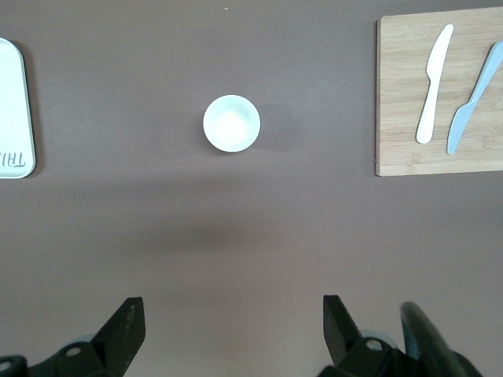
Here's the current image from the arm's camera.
With depth held fixed, what translation aligns the gripper with the wooden cutting board at [408, 94]? [inches] Format: JSON Use signs: + is left and up.

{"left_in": -9.9, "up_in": 6.7}

How far forward, along the gripper's axis, is the wooden cutting board at [408, 94] from the tips of the jaws? [inches] Format: JSON

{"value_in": 12.5}

